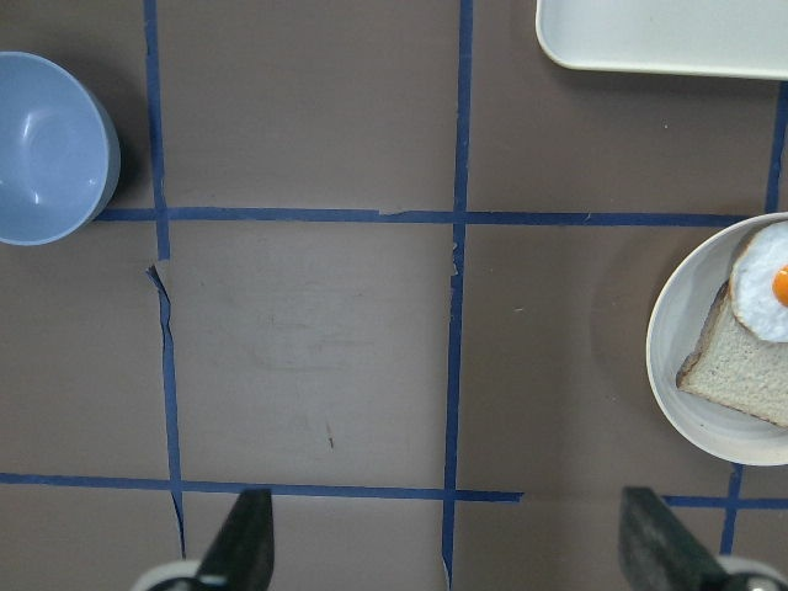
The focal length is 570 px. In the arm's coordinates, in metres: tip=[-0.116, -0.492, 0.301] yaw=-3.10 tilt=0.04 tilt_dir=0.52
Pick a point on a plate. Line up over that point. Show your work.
Plate: at (671, 357)
Spot straight below the gripper: (428, 318)
Gap right in the image ≈ 0.194 m
Gap up in the image ≈ -0.035 m
Image right, in the arm's axes = (cos(yaw), sin(yaw)) = (cos(-3.10), sin(-3.10)) = (-0.999, -0.042)
Image up, in the arm's axes = (-sin(yaw), cos(yaw)) = (0.042, -0.999)
Move = gap right * image right + gap up * image up = 0.194 * (-0.999, -0.042) + (-0.035) * (0.042, -0.999) = (-0.195, 0.027) m
Goal = tip + move = (-0.116, -0.492) + (-0.195, 0.027) = (-0.311, -0.465) m
Length of the move = sqrt((-0.195)^2 + 0.027^2) = 0.197 m
Already lined up (within 0.02 m)? 0.197 >= 0.02, so no
